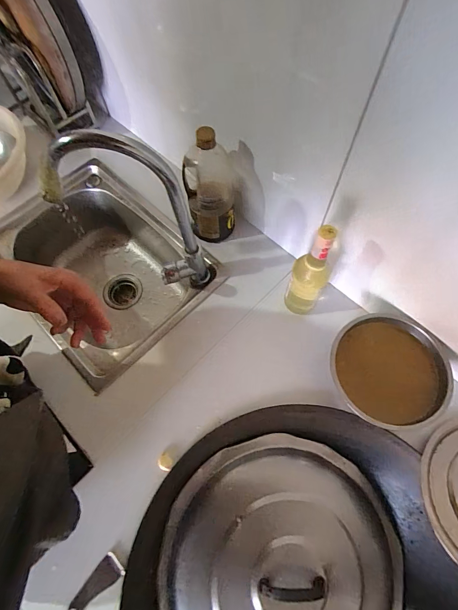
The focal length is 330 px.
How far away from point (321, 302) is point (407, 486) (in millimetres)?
378

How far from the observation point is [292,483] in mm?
598

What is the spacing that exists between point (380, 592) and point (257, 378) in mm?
423

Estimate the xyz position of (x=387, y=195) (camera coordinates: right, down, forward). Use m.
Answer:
(0.235, -0.163, 0.488)

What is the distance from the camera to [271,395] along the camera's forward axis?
0.630 metres

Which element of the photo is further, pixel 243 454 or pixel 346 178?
pixel 243 454

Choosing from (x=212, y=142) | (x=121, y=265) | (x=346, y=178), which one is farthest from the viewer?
(x=121, y=265)

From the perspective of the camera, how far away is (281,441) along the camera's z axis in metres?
0.639

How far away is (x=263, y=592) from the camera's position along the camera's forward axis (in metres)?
0.516

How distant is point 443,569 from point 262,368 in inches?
17.95

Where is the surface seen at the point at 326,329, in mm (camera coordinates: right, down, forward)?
(201, 51, 677)

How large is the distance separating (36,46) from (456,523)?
125.6cm

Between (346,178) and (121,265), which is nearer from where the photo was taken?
(346,178)

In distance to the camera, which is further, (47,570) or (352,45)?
(352,45)

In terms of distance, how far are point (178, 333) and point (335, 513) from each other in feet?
1.441

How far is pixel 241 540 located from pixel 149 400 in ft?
0.948

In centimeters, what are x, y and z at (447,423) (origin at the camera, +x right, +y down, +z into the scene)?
(40.1, 21.8, 60.3)

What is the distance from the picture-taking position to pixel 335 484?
24.01 inches

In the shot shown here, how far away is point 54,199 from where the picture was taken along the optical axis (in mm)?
518

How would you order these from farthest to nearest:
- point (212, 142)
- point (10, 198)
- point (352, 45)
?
point (10, 198)
point (352, 45)
point (212, 142)

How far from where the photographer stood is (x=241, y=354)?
2.219ft

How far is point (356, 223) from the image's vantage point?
1.817 ft

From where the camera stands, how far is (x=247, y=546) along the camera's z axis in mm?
556
